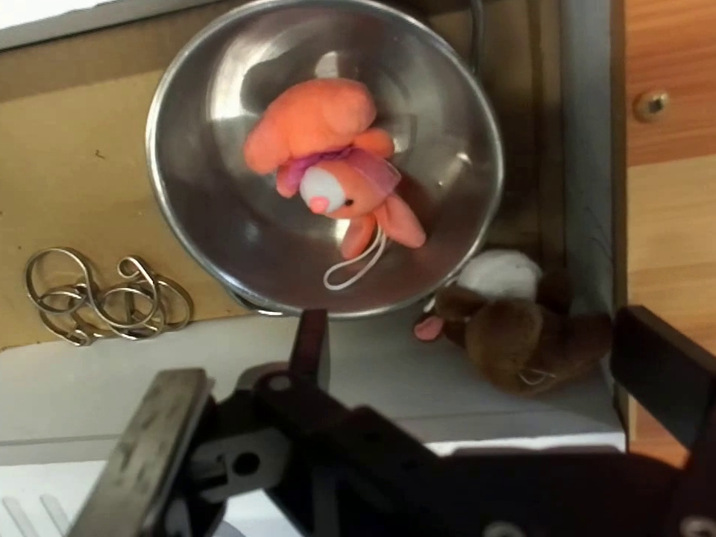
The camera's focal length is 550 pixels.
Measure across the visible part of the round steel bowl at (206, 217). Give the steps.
Physical size ~ 12.7 cm
Opposite edges: (148, 158), (503, 158)
Size in the image = 503 - 148 = 355 px
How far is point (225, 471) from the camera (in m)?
0.103
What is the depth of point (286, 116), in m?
0.199
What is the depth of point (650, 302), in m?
0.153
